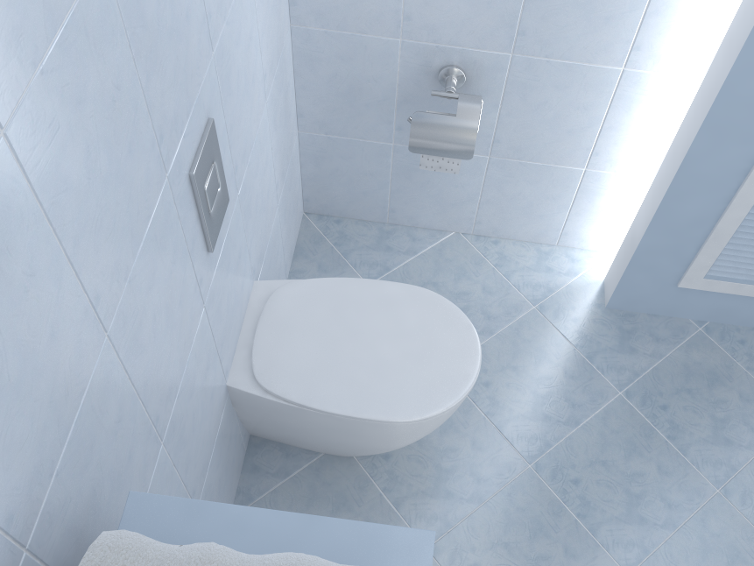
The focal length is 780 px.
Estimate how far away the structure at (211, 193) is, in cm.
126.7
